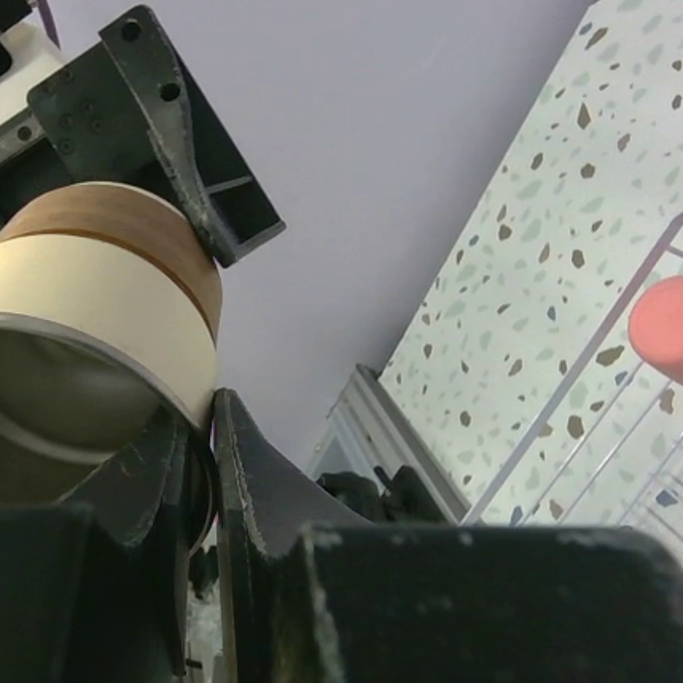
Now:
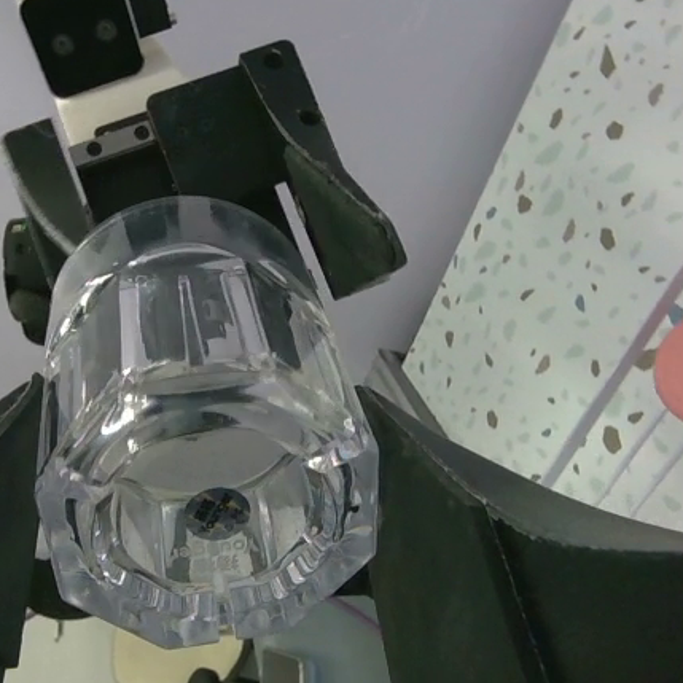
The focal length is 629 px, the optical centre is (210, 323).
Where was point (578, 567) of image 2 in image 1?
on the gripper
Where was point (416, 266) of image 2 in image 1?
[398, 287]
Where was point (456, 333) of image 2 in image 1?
[434, 346]
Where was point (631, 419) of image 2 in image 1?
[593, 408]
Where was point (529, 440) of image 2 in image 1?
[499, 434]
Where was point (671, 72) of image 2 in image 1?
[637, 125]
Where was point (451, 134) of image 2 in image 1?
[443, 170]
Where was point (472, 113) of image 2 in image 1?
[462, 154]
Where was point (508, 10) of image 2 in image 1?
[501, 69]
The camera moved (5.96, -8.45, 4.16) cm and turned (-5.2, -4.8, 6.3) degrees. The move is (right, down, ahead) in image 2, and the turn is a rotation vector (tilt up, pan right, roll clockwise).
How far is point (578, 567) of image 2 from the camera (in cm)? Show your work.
Match in image 1: it moves with the camera, so can't triangulate
Estimated depth ≈ 5.8 cm
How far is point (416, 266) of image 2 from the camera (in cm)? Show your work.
Match in image 1: (398, 287)
Lens distortion: small
Corrected for the turn = (398, 287) rotated by (5.2, 4.8, -6.3) degrees = (451, 203)
Parallax in y = 203 - 266 = -63 px
Pixels from centre = 203 - 323 = -120 px
Depth = (focal length · move down - pixels from centre · move ahead) / parallax = (629 · (-8.45) - (-120) · 4.16) / (-63) = (-5315.05 - (-499.2)) / (-63) = -4815.85 / (-63) = 76.4 cm
